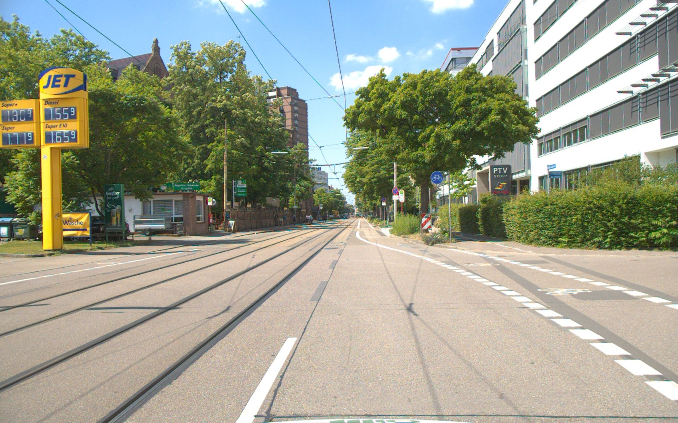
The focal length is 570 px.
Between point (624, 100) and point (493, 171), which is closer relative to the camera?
point (624, 100)

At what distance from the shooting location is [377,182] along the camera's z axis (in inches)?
2572

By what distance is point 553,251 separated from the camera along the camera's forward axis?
64.1 feet

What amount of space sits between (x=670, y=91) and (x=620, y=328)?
24.7m

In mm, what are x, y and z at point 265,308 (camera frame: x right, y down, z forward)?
(-1324, 1596, 9478)

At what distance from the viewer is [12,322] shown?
29.4ft

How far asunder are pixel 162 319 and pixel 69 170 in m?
25.5

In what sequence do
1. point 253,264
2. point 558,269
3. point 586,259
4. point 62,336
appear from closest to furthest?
1. point 62,336
2. point 558,269
3. point 586,259
4. point 253,264

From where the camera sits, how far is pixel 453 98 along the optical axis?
28.8m

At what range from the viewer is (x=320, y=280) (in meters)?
13.4

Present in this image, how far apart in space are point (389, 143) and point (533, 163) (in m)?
24.1

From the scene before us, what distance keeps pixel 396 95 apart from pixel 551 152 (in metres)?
19.8

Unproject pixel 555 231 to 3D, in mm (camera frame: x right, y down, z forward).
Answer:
(7767, 805, 20999)

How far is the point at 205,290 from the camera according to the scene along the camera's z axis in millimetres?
12238

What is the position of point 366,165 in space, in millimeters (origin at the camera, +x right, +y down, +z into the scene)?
(2729, -5059, 70811)

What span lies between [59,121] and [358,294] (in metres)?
20.0

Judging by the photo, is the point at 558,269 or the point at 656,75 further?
the point at 656,75

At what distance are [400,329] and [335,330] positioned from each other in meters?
0.85

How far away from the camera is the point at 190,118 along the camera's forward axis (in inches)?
2698

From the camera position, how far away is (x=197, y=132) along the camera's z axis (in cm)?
7102

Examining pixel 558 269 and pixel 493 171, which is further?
pixel 493 171

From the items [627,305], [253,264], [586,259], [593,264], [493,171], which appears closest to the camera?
[627,305]

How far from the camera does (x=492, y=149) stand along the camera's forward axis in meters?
27.5
